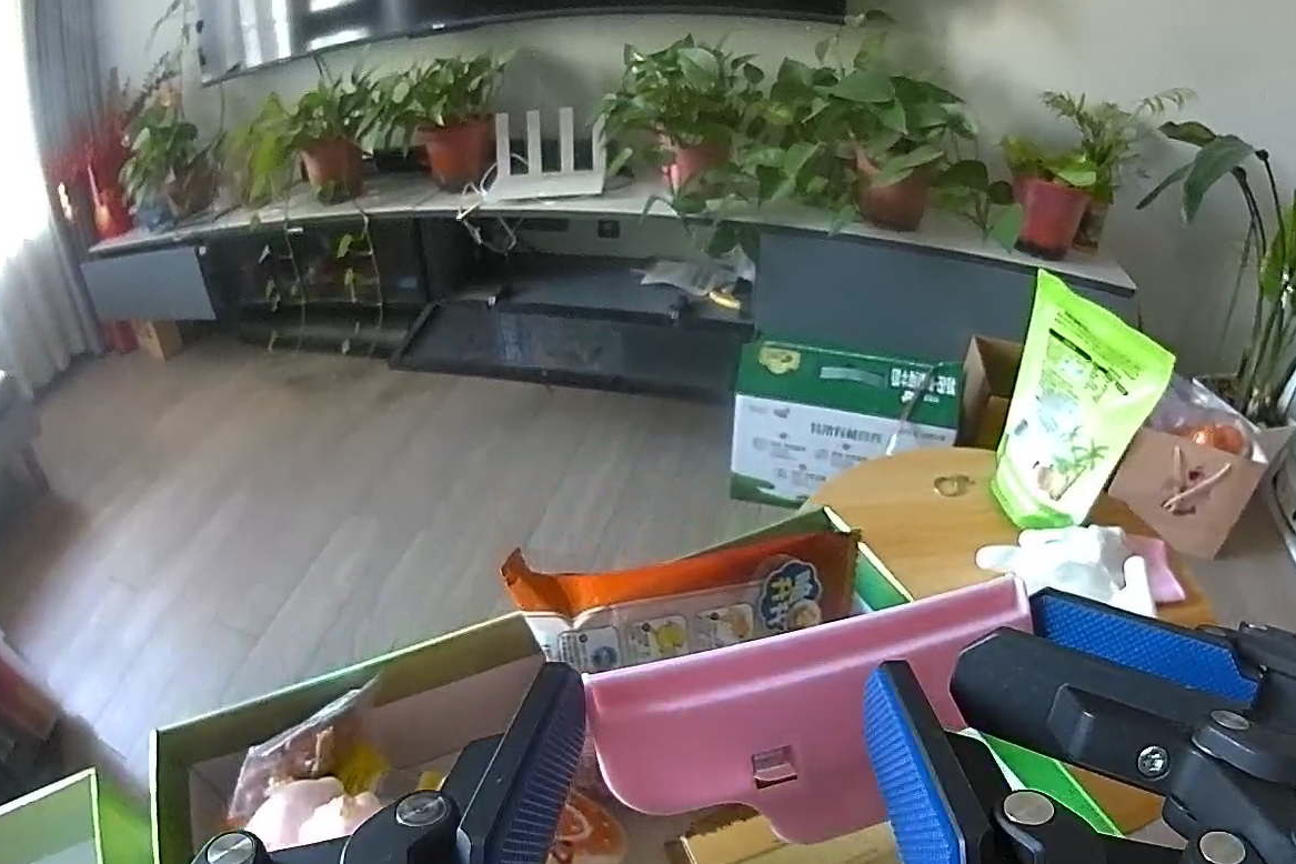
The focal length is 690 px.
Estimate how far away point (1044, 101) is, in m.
1.018
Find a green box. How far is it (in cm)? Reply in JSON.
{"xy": [812, 410], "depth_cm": 100.3}
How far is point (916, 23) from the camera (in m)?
1.016
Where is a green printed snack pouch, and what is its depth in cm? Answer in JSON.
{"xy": [1089, 385], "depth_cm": 46.7}
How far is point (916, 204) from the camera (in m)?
1.020
